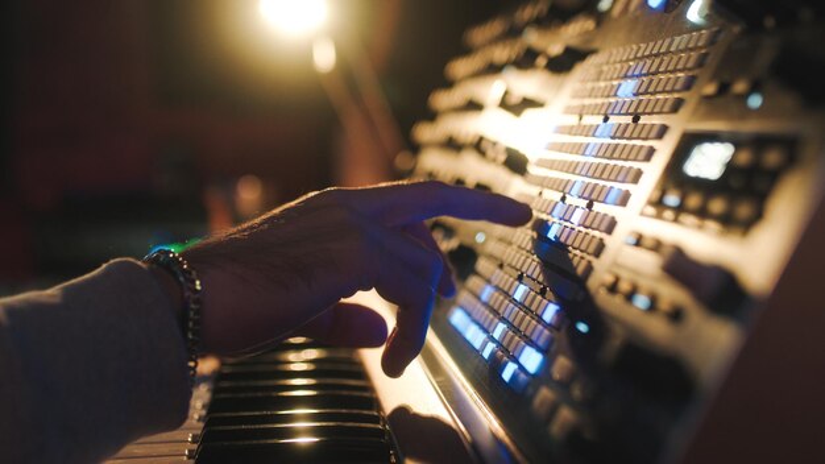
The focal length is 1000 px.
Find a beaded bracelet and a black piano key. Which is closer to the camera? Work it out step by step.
Beaded bracelet: pixel (189, 301), depth: about 45.9 cm
Black piano key: pixel (293, 431), depth: about 51.0 cm
Compare the depths: 45.9 < 51.0
Closer to the camera: beaded bracelet
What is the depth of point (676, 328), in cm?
37.5
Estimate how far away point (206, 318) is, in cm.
46.6
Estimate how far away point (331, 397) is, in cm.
54.6
